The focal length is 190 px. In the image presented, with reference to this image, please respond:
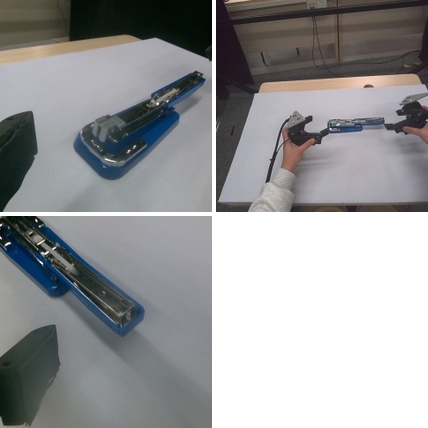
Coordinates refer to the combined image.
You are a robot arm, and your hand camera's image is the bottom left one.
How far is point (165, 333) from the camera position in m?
0.153

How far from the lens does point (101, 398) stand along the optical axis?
0.137 m

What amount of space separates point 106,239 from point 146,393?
167mm

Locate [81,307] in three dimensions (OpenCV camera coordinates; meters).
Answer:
(-0.022, -0.013, 0.176)

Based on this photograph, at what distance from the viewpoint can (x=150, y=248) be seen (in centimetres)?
20.0

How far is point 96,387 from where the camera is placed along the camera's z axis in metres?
0.140

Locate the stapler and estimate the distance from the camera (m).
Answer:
(69, 271), 0.156 m

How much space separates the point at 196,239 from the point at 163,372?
0.490ft

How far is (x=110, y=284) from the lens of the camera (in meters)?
0.141

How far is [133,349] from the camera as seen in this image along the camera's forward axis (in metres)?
0.150

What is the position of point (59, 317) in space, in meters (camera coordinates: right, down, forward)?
(-0.041, -0.004, 0.174)

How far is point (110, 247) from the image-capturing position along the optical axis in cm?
20.9

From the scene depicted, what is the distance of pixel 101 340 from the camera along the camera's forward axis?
0.517 feet

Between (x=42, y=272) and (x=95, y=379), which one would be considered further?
(x=42, y=272)

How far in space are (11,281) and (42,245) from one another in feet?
0.182

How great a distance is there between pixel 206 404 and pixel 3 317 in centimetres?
18.2

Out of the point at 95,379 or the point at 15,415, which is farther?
the point at 95,379
